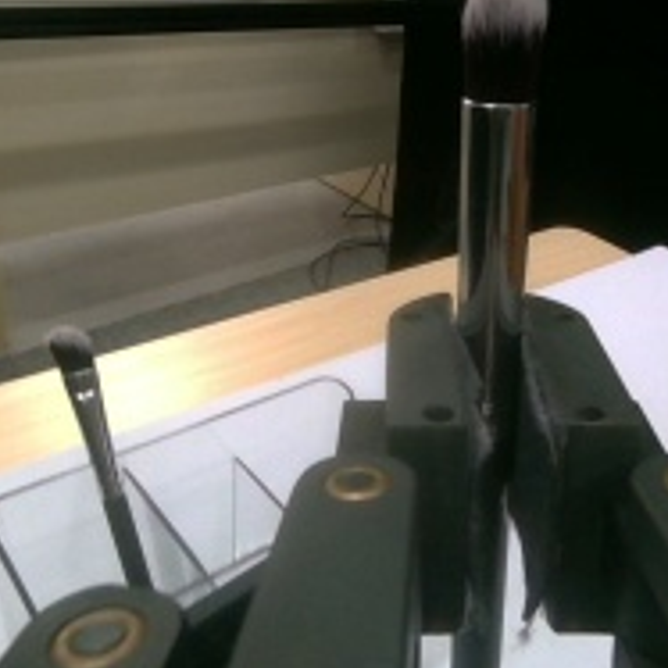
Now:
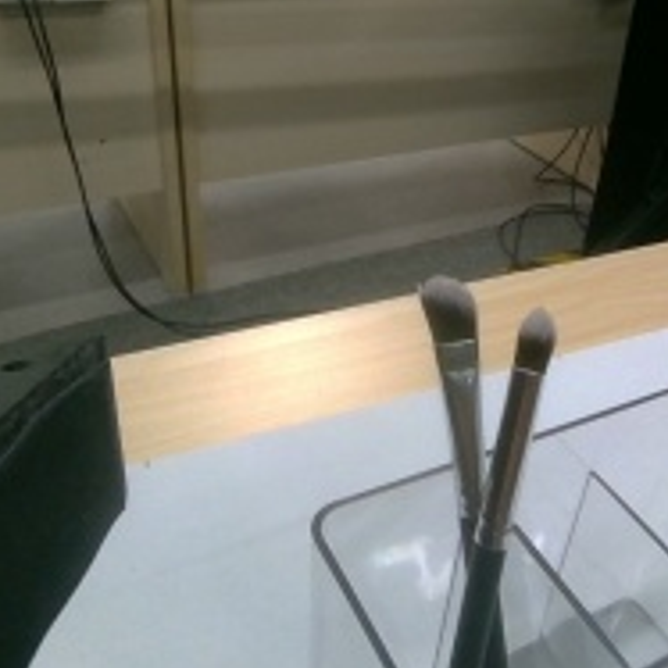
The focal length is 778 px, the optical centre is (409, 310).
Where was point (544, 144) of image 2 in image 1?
[350, 182]
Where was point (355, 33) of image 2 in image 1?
[143, 88]
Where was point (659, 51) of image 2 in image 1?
[430, 96]
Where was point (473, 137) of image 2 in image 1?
[274, 181]
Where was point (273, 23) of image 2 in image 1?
[56, 81]
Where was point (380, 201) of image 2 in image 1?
[190, 248]
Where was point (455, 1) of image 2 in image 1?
[241, 54]
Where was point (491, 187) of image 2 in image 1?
[300, 227]
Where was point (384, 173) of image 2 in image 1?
[193, 220]
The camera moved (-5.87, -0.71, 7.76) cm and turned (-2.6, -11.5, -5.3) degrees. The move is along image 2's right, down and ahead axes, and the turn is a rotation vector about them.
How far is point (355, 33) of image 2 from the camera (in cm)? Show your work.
Same point in image 1: (143, 88)
Lens distortion: small
Corrected for the turn = (143, 88) rotated by (2.6, 11.5, 5.3) degrees = (328, 44)
Shift in x = 328 − 355 = -27 px
Pixels from centre = 328 − 409 = -81 px
Depth = (focal length × move right − pixels from centre × move ahead) / shift = (778 × (-5.87) − (-81) × 7.76) / (-27) = (-4566.86 − (-628.56)) / (-27) = -3938.3 / (-27) = 145.9 cm
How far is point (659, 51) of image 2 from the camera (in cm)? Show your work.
Same point in image 1: (430, 96)
Lens distortion: small
Corrected for the turn = (430, 96) rotated by (2.6, 11.5, 5.3) degrees = (613, 61)
Shift in x = 613 − 659 = -46 px
Pixels from centre = 613 − 409 = 204 px
Depth = (focal length × move right − pixels from centre × move ahead) / shift = (778 × (-5.87) − 204 × 7.76) / (-46) = (-4566.86 − 1583.04) / (-46) = -6149.9 / (-46) = 133.7 cm
